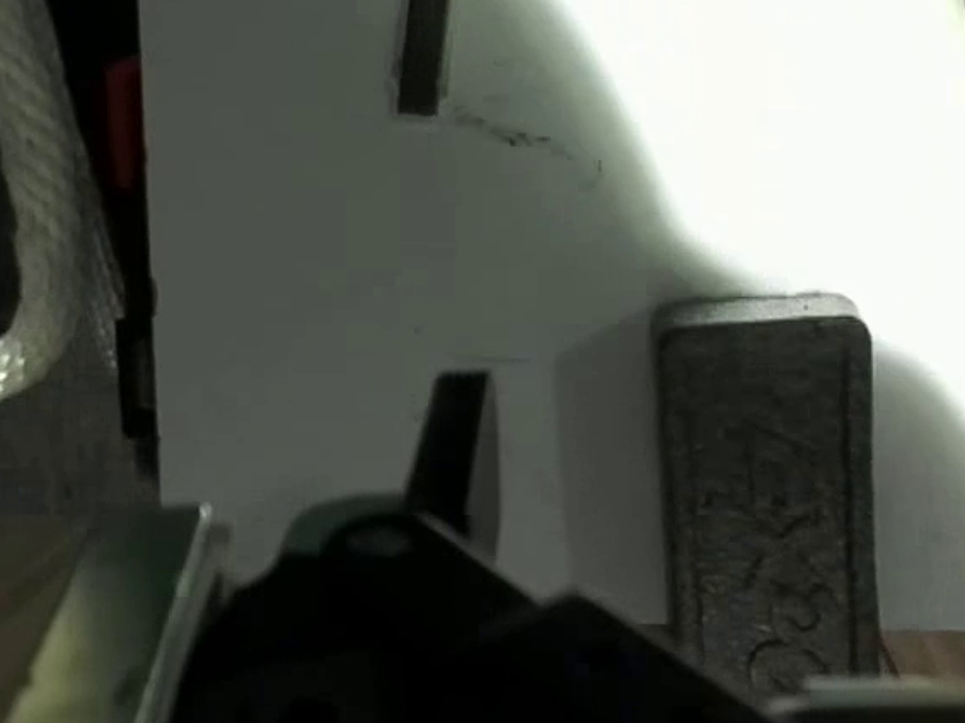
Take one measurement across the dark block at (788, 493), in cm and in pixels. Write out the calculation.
True size: about 5.0 cm
Endpoints: (662, 500), (872, 490)
Size in the image = sqrt((872 - 662)^2 + (500 - 490)^2) = 210 px
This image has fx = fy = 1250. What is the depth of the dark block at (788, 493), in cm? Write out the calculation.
Distance from the camera = focal length * true size / size in the image = 1250 * 5.0 / 210 = 29.8 cm
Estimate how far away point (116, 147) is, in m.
0.351
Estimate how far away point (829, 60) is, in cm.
30.9
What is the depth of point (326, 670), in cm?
11.3
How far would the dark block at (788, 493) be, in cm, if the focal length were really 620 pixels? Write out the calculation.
Distance from the camera = focal length * true size / size in the image = 620 * 5.0 / 210 = 14.8 cm
